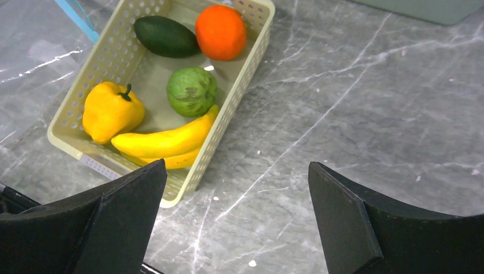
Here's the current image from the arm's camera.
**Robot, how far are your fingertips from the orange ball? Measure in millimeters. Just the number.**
246

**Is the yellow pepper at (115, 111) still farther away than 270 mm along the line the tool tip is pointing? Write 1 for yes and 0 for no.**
0

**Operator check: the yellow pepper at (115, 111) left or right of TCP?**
left

